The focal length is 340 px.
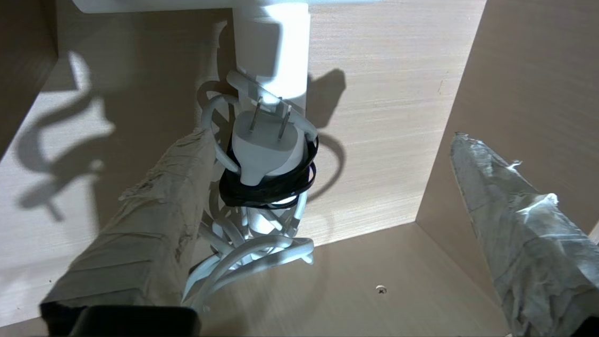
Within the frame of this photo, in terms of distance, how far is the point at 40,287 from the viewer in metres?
0.22

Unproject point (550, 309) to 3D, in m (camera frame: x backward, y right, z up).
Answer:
(-0.074, 0.055, -0.031)

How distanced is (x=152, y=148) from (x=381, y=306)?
186 mm

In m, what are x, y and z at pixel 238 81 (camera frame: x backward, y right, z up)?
(-0.163, -0.029, 0.041)

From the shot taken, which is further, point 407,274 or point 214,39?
point 407,274

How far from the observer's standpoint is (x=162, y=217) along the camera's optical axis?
82mm

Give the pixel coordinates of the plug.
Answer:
[264,150]

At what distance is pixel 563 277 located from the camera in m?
0.07

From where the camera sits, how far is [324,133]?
22.4 centimetres

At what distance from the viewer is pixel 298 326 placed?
9.02 inches

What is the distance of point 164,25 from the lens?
6.31 inches

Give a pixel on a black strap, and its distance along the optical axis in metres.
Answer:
[268,190], 0.181 metres

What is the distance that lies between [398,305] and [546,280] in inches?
7.35

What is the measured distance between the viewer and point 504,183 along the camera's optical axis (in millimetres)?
93

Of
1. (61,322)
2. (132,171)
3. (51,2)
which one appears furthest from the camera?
(132,171)

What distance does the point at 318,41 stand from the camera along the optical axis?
186mm

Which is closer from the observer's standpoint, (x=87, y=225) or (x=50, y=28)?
(x=50, y=28)

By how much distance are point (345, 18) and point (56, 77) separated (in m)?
0.14
